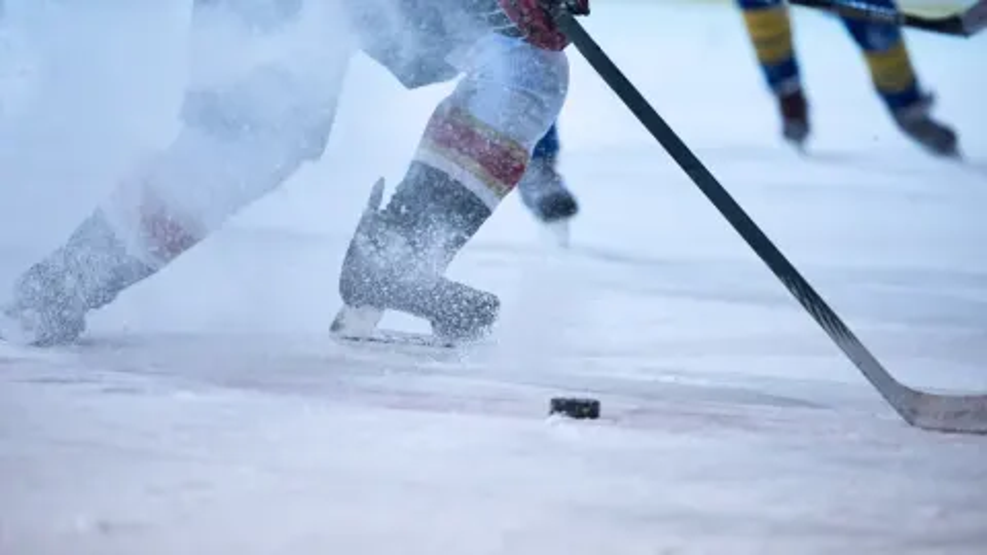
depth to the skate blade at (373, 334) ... 427 cm
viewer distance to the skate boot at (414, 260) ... 421 cm
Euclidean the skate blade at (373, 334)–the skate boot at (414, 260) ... 15 cm
